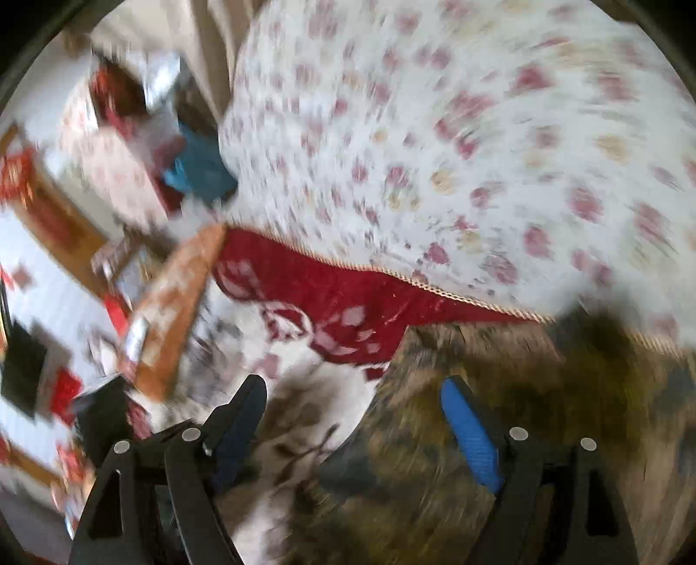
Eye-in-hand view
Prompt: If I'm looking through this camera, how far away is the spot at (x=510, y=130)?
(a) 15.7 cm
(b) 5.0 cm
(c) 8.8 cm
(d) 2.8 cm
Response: a

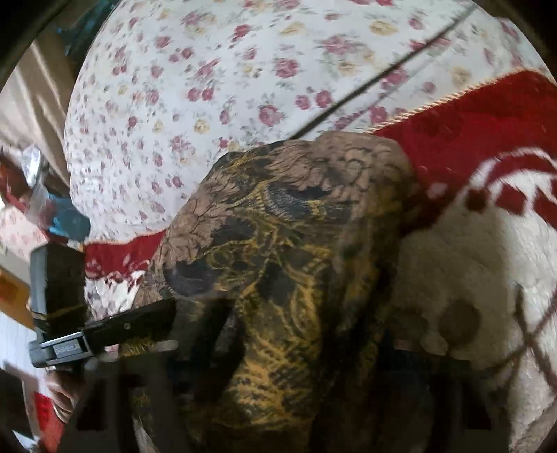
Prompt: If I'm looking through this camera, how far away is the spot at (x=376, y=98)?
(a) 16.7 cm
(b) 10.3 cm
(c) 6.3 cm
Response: a

